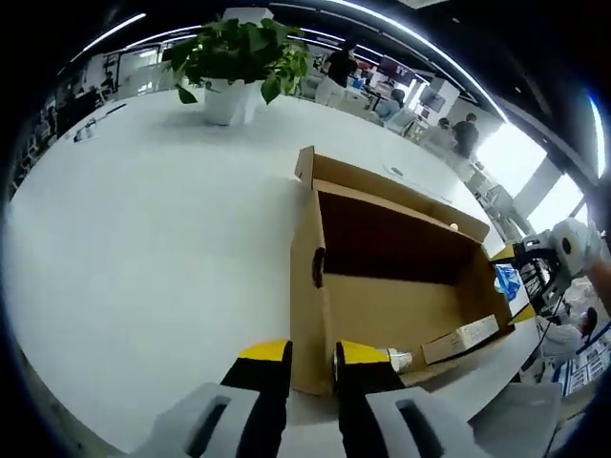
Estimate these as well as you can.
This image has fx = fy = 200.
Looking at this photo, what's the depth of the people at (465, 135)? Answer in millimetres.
Its depth is about 2034 mm.
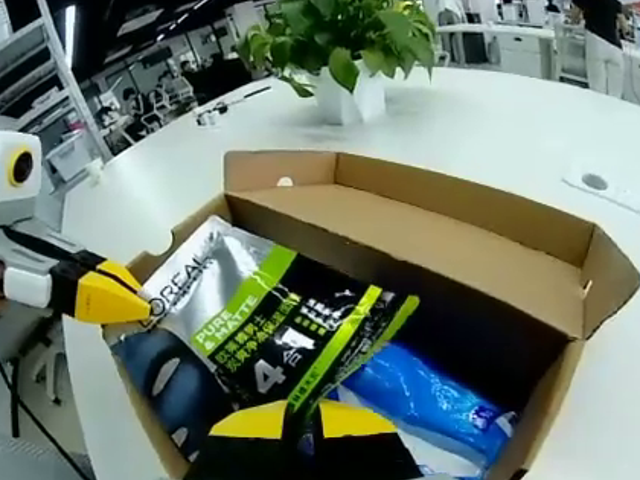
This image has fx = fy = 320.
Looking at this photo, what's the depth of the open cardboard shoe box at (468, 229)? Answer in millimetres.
Its depth is about 263 mm.
